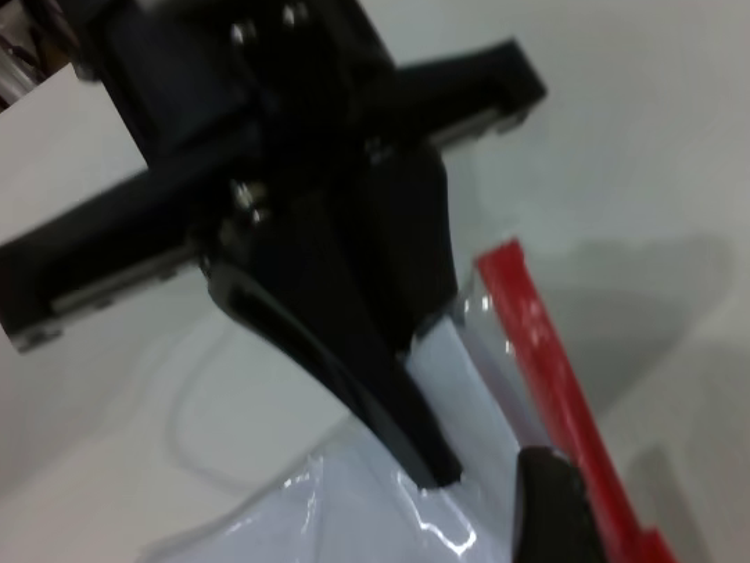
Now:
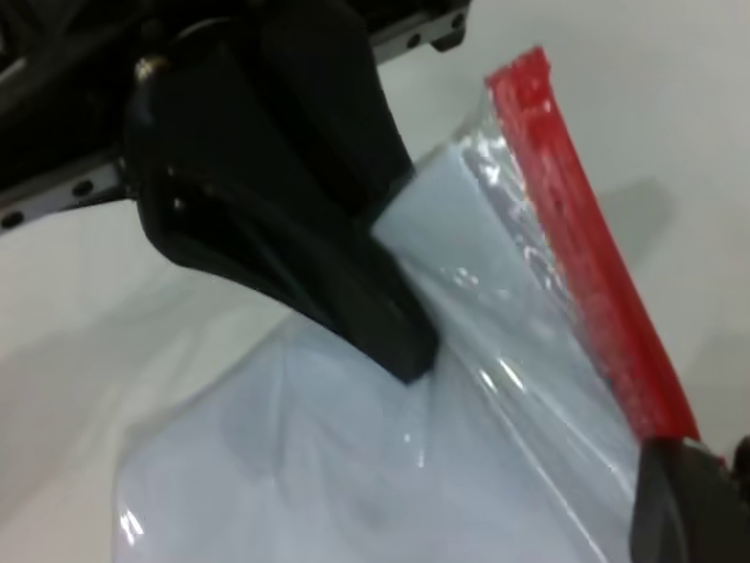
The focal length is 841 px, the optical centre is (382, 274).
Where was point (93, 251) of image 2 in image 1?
hidden
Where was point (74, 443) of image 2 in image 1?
[124, 386]
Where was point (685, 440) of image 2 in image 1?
on the gripper
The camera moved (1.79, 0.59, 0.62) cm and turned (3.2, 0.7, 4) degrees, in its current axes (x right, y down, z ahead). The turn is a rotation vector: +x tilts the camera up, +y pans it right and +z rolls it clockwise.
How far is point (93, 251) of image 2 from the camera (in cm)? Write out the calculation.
In image 1: hidden, so can't triangulate
Depth by eye ~ 45.4 cm
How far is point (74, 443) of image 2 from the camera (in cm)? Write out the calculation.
In image 1: (124, 386)
Lens distortion: small
With the camera's turn undone = (124, 386) rotated by (-3.2, -0.7, -4) degrees = (120, 453)
Parallax in x = 120 - 74 = 46 px
Pixels from centre = 120 - 382 = -262 px
Depth = (focal length * move right - pixels from centre * move ahead) / parallax = (841 * 1.79 - (-262) * 0.62) / 46 = (1505.39 - (-162.44)) / 46 = 1667.83 / 46 = 36.3 cm
